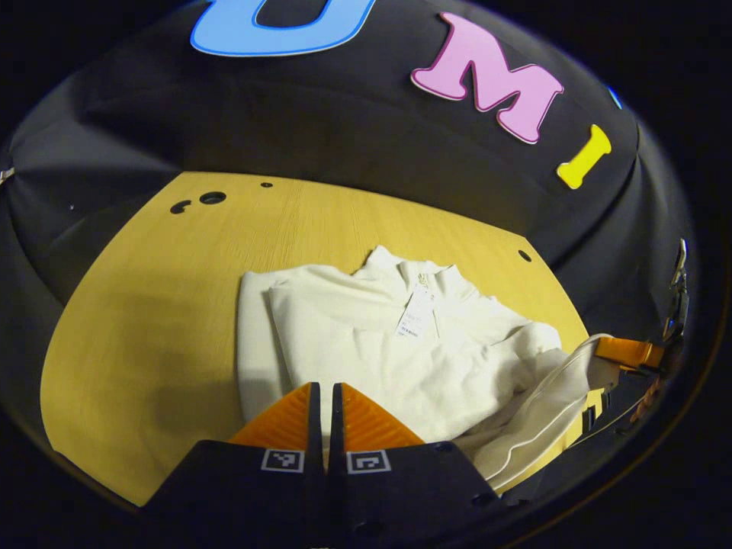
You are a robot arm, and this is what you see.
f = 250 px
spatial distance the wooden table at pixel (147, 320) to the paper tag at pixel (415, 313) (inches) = 14
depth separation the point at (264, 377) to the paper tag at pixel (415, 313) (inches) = 5
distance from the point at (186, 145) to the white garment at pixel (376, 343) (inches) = 23
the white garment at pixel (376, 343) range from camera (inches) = 11
